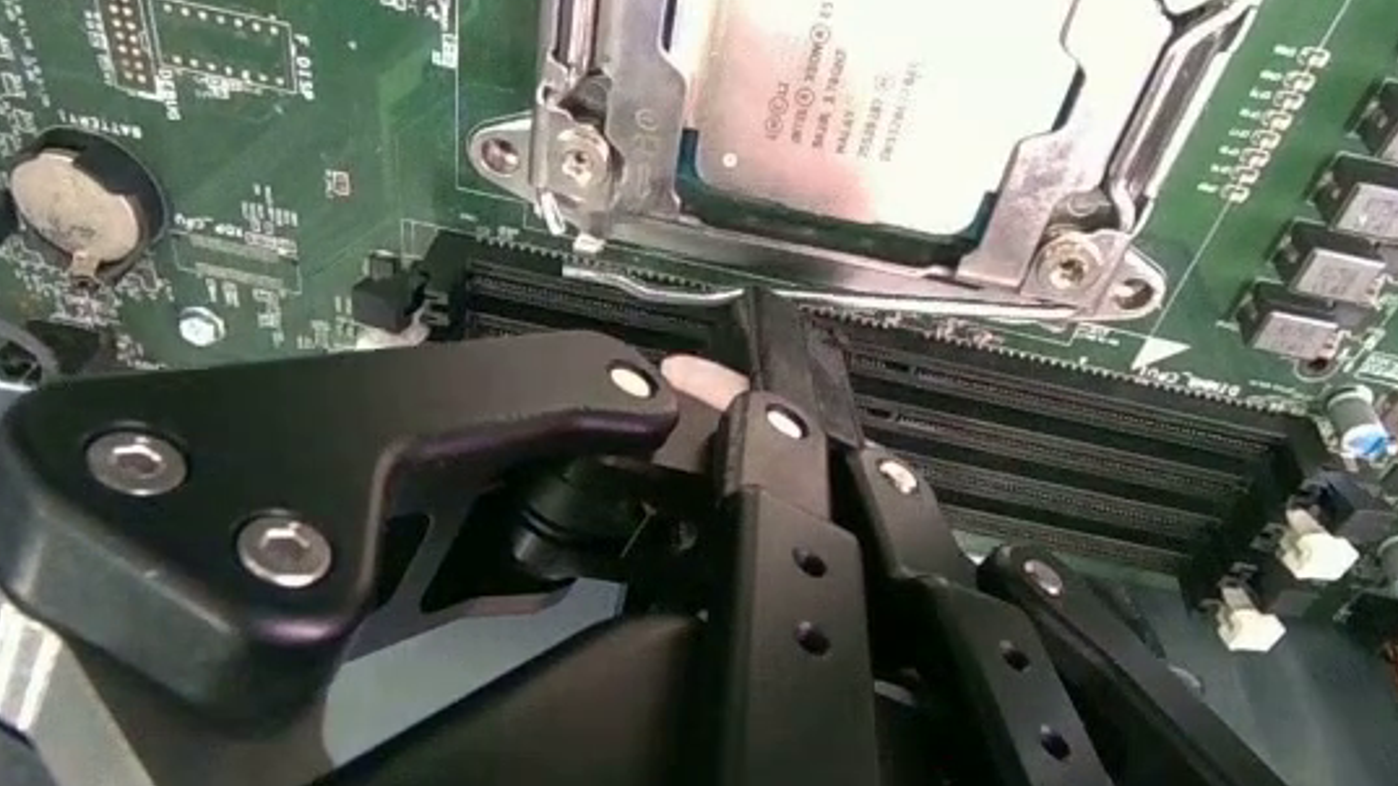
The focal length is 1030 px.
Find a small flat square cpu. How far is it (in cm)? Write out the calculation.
Location: (896, 40)
Endpoints: (705, 4), (1066, 96)
Span in the image = sqrt((1066 - 705)^2 + (96 - 4)^2) = 373 px
Real span ≈ 4.6 cm
Depth = focal length * real span / span in the image = 1030 * 4.6 / 373 = 12.7 cm
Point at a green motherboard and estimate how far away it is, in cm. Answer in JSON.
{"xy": [238, 19], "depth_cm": 14.2}
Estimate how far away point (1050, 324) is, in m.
0.157
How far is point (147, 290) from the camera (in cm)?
17.8
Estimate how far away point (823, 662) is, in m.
0.080
